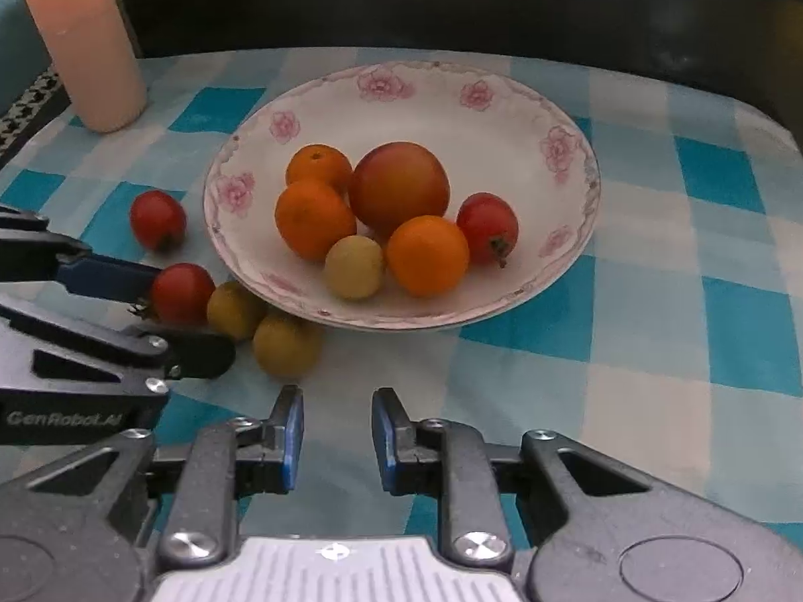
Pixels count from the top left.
- Were the red tomato at <487, 220> and the yellow fruit at <351, 265> swapped, would the camera then see the red tomato at <487, 220> to the right or left of the yellow fruit at <351, 265>?
Options: left | right
- left
- Viewing this photo the right way up, on which side of the yellow fruit at <351, 265> does the red tomato at <487, 220> appear: right or left?
Options: right | left
- right
